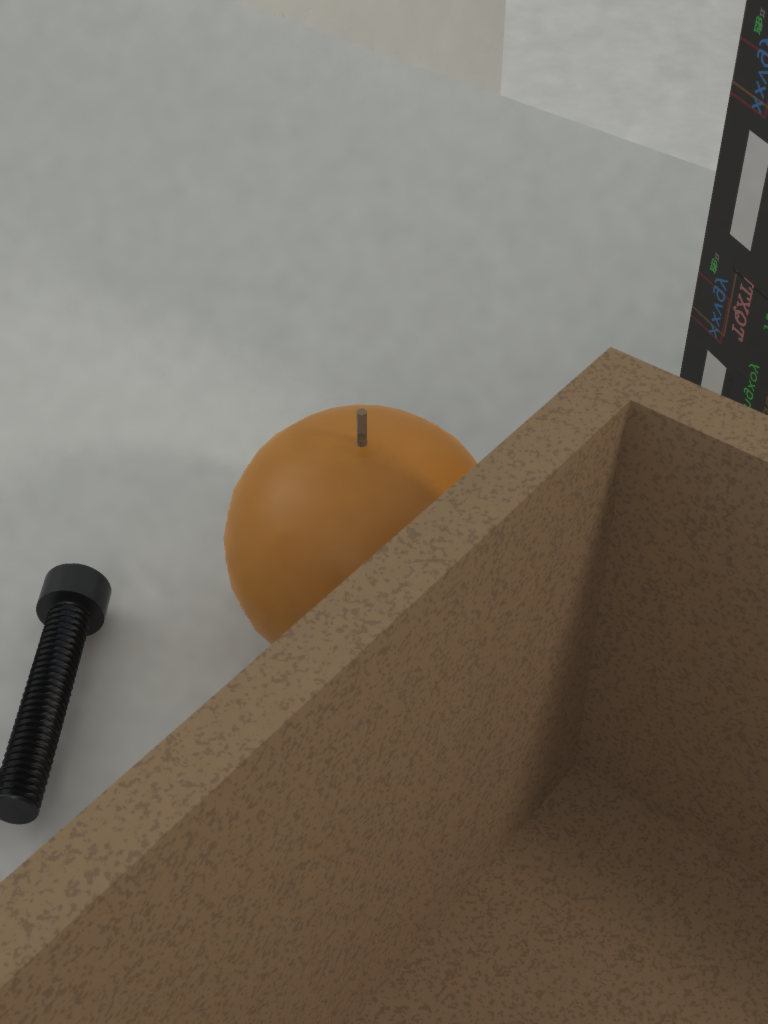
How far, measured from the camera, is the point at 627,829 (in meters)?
0.346

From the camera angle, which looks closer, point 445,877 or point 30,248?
point 445,877

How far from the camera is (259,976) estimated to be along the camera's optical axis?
258mm

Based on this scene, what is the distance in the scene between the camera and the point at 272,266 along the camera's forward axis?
530mm

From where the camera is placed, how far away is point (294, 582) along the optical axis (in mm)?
345

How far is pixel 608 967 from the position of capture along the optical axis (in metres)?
0.320

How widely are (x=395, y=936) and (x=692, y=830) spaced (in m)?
0.082

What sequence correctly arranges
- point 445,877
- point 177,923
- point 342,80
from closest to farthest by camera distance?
1. point 177,923
2. point 445,877
3. point 342,80

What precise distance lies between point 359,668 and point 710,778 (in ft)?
0.420

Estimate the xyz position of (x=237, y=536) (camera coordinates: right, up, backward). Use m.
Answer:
(-0.037, -0.006, -0.357)

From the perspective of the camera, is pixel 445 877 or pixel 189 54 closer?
pixel 445 877

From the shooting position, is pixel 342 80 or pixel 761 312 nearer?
pixel 761 312

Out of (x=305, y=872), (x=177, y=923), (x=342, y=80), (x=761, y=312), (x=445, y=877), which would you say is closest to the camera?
(x=177, y=923)

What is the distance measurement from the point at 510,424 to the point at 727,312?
9.2 centimetres

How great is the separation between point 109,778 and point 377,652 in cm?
14.7

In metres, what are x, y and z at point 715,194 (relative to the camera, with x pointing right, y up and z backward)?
(0.088, 0.085, -0.382)

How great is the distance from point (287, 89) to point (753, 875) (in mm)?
422

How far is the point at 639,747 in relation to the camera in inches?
13.39

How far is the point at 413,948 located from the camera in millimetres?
321

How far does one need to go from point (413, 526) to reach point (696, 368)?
0.187m

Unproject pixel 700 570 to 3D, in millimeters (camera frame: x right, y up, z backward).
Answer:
(65, -12, -294)

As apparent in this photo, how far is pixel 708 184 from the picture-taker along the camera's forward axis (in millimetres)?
573

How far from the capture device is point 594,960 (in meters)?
0.321
